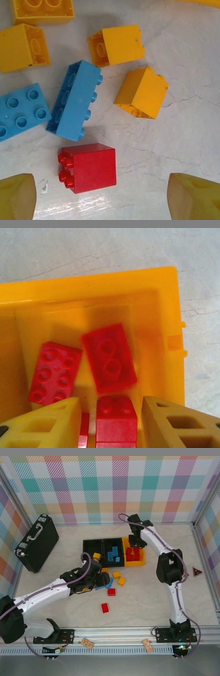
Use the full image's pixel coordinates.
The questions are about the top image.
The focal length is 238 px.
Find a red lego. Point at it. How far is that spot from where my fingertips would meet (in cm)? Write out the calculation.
Where the fingertips would meet: pixel (101, 186), depth ≈ 9.3 cm
Red lego: pixel (87, 167), depth ≈ 19.2 cm
Ahead = object depth - fingertip depth = 19.2 - 9.3 = 9.9 cm
Right of the fingertips ≈ -1.0 cm
Down from the fingertips ≈ 2.2 cm
Straight-line distance = sqrt(ahead^2 + right^2 + down^2) = sqrt(9.9^2 + (-1.0)^2 + 2.2^2) = 10.2 cm
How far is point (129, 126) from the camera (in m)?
0.247
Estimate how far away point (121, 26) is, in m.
0.209
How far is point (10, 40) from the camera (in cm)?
17.5
